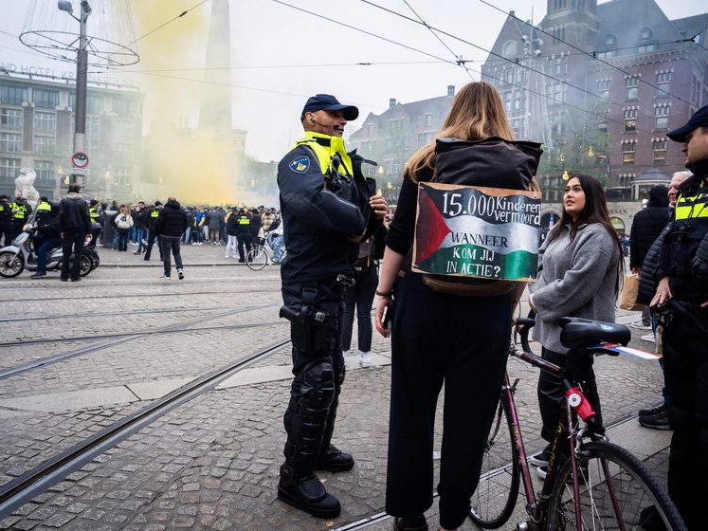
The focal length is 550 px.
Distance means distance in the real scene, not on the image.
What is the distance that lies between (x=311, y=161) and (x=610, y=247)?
6.14 ft

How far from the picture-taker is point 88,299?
9168mm

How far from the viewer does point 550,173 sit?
5040cm

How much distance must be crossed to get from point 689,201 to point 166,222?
443 inches

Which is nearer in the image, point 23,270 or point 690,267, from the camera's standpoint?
point 690,267

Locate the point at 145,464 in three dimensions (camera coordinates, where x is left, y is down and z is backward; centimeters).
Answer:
(122, 116, -323)

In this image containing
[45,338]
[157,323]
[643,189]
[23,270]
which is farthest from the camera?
[643,189]

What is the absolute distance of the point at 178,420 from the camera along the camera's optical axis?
3.92m

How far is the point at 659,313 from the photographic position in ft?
9.21

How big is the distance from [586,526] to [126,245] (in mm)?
21732

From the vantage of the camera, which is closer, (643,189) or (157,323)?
(157,323)

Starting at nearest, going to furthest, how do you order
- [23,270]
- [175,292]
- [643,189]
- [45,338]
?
[45,338]
[175,292]
[23,270]
[643,189]

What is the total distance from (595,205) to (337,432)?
2.28 metres

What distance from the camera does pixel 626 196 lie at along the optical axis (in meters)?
51.2

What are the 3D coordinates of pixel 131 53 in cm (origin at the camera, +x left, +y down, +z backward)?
(808, -769, -2007)

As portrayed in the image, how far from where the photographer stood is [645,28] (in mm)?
57714

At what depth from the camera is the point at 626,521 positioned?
1913mm

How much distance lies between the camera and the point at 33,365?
511 cm

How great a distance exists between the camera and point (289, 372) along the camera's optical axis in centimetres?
512

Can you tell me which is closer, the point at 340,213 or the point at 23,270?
the point at 340,213

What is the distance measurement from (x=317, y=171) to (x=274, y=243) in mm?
16014

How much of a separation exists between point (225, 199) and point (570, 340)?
62.2m

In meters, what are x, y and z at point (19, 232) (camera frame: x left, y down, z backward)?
(11.14, -1.09, -18.51)
